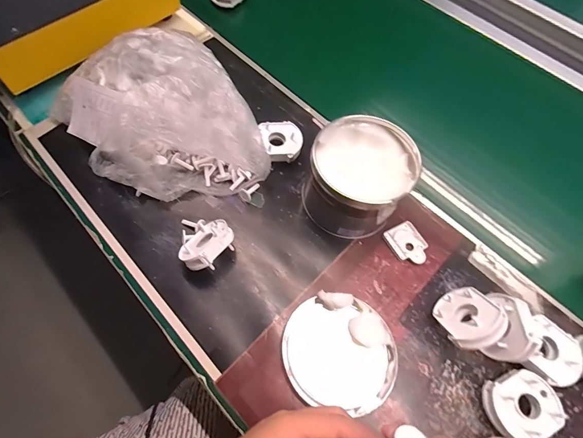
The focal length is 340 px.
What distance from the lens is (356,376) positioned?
40.1cm

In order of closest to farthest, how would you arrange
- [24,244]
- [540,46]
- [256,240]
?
1. [256,240]
2. [540,46]
3. [24,244]

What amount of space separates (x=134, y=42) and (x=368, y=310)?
46.9 centimetres

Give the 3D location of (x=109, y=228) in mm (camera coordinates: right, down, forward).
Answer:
(-253, 13, 447)

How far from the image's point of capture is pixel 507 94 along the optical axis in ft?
2.718

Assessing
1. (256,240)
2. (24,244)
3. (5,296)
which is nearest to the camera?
(256,240)

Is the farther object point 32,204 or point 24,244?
point 24,244

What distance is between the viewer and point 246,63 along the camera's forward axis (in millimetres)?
611

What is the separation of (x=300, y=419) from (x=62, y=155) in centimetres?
51.3

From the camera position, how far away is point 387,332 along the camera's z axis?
1.361 feet

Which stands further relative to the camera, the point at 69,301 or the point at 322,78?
the point at 69,301

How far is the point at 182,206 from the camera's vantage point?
1.553 ft

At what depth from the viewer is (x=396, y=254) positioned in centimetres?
46.8

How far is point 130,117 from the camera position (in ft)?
1.245

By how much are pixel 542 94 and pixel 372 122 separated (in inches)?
23.20

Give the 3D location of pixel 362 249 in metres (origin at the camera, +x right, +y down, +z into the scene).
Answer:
(0.093, 0.041, 0.467)

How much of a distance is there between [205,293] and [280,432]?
20.4 centimetres

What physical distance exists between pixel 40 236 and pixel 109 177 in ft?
4.223

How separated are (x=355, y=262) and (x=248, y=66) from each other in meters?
0.401

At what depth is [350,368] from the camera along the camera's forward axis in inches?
15.94

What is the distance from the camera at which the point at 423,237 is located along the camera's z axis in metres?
0.484

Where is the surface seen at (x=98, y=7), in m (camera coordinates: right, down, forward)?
(-0.305, -0.334, 0.503)

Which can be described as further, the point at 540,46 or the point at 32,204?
the point at 32,204
